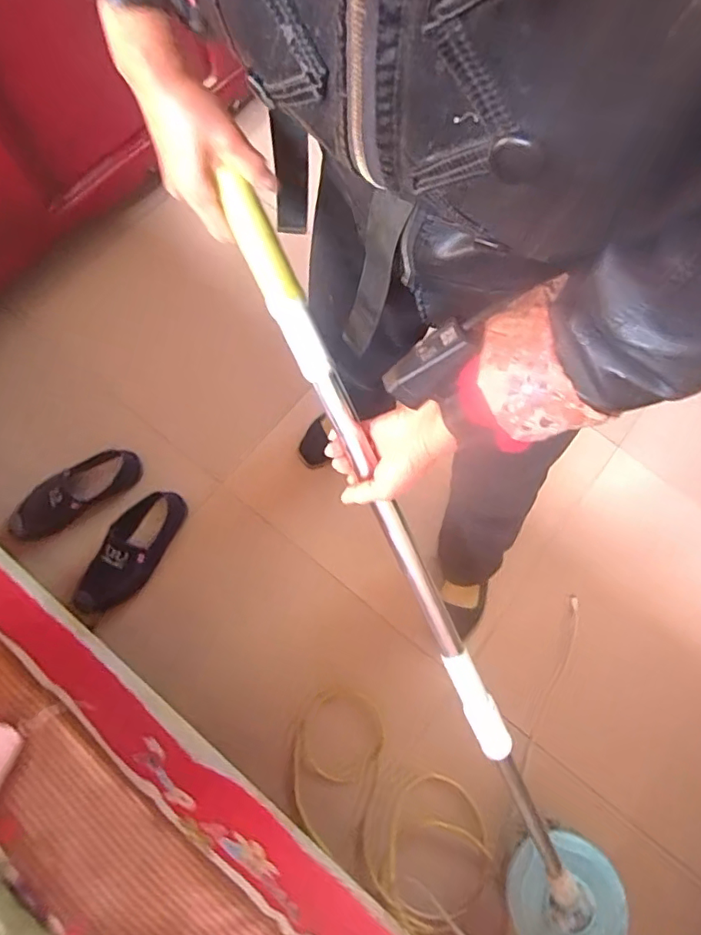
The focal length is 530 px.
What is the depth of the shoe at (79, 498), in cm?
101.4
